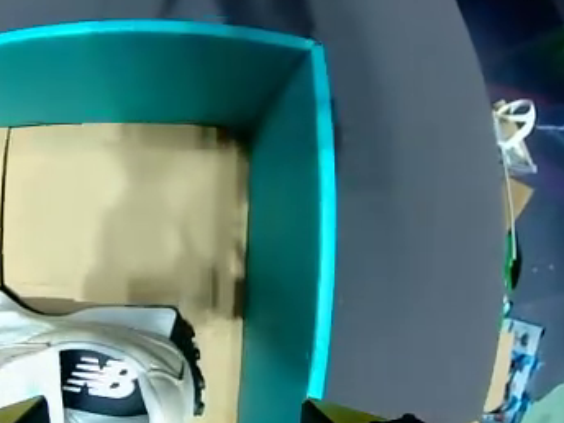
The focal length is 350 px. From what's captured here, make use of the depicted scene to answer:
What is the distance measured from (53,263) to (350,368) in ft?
0.959

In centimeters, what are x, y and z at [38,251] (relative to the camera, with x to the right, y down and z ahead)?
(-19.4, 2.6, 22.9)

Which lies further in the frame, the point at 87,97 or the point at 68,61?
the point at 87,97

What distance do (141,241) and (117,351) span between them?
110 millimetres

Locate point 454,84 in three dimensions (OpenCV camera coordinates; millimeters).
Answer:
(249, -183, 420)

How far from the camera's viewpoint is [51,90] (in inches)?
7.33

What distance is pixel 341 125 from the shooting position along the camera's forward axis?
34.2cm

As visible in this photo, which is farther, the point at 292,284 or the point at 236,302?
the point at 236,302

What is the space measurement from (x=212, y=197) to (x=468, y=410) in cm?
44.2

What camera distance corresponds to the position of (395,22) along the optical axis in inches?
15.64

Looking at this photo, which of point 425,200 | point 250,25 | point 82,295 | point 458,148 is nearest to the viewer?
point 82,295

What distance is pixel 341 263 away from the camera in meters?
0.324

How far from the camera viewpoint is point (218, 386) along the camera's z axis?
10.50 inches

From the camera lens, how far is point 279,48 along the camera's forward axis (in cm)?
17.3

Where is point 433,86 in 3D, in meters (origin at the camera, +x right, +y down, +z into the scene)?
(0.203, -0.167, 0.402)

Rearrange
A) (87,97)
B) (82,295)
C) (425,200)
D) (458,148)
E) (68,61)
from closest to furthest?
(68,61) < (87,97) < (82,295) < (425,200) < (458,148)

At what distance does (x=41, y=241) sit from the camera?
231 millimetres

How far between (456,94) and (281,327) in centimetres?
40.5

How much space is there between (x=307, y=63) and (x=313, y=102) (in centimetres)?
2.6

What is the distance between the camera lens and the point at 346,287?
324 mm

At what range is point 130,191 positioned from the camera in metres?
0.260

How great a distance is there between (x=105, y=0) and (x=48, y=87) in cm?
17.0
